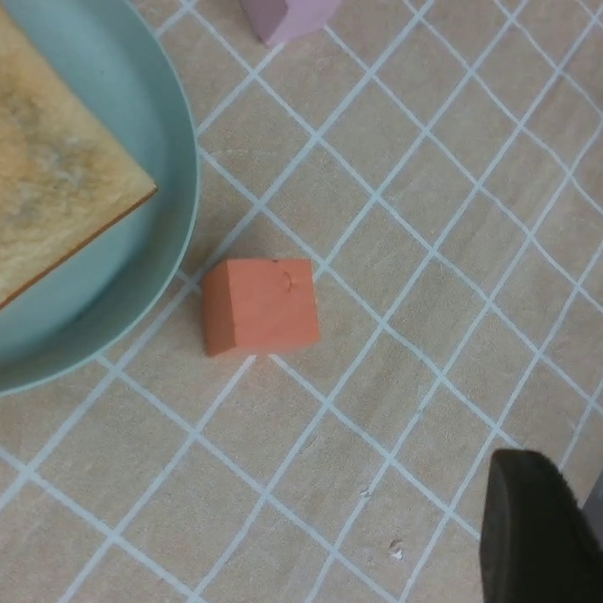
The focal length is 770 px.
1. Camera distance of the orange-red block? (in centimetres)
29.7 centimetres
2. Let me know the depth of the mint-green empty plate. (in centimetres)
31.6 centimetres
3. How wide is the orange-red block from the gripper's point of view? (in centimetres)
4.7 centimetres
